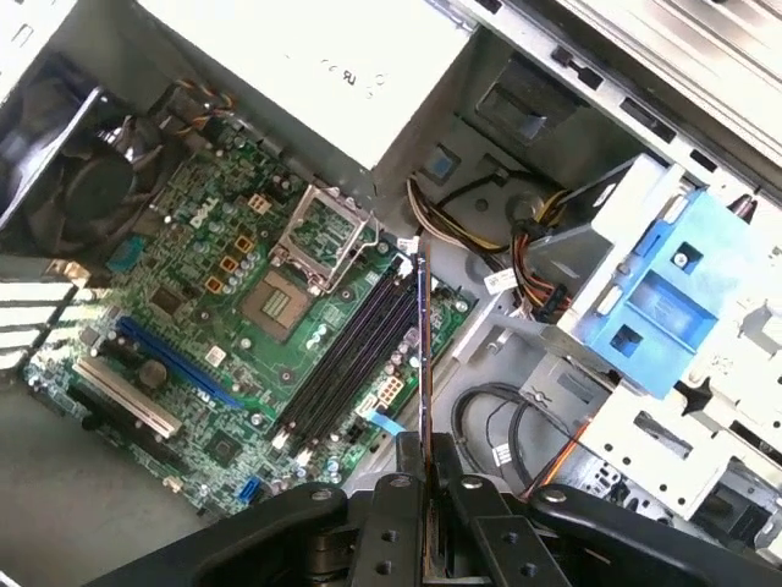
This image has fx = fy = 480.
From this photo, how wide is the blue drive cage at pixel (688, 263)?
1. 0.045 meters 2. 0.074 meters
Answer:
1
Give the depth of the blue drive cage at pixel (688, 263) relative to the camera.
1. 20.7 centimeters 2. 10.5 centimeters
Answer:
1
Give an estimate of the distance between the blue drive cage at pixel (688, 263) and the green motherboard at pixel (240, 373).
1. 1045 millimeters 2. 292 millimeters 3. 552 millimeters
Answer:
2
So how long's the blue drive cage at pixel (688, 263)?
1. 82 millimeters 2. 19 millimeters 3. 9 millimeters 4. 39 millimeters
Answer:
1
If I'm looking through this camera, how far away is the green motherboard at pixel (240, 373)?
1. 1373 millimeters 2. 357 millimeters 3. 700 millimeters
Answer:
2
